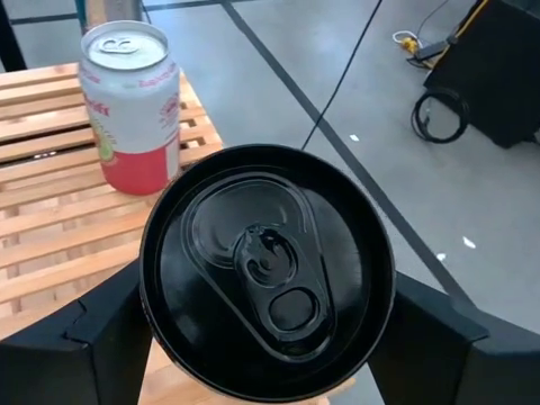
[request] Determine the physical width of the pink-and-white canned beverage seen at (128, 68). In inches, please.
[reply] 2.4 inches
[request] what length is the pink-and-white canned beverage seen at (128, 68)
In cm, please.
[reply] 12.8 centimetres
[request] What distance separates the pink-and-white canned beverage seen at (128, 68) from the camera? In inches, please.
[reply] 8.6 inches
